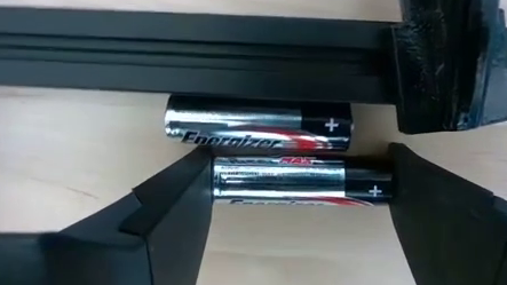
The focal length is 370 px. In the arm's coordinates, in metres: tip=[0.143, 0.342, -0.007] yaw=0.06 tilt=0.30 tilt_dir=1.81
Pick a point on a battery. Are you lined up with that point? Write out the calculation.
Battery: pixel (207, 121)
Spot straight below the gripper: (302, 167)
Offset right in the image ≈ -0.022 m
Offset up in the image ≈ 0.016 m
Image right, in the arm's axes = (cos(yaw), sin(yaw)) = (cos(0.06), sin(0.06)) = (0.998, 0.060)
Image up, in the arm's axes = (-sin(yaw), cos(yaw)) = (-0.060, 0.998)
Move = offset right · image right + offset up · image up = -0.022 · (0.998, 0.060) + 0.016 · (-0.060, 0.998) = (-0.023, 0.015) m
Target = tip + move = (0.143, 0.342) + (-0.023, 0.015) = (0.120, 0.357) m
Length of the move = √((-0.023)² + 0.015²) = 0.027 m
Lined up (within 0.02 m)? 0.027 ≥ 0.02, so no
